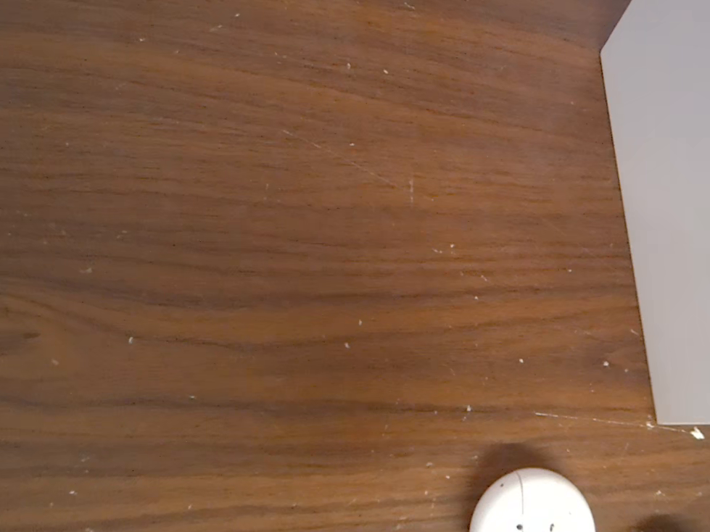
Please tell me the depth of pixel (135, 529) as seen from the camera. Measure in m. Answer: It's roughly 0.186 metres from the lens.
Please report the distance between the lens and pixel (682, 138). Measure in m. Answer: The depth is 0.166 metres.
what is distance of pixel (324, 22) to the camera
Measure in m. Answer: The camera is 0.232 metres from pixel (324, 22).
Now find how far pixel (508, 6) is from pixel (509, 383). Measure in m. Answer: 0.163 metres
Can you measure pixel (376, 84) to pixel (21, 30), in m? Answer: Roughly 0.127 metres.
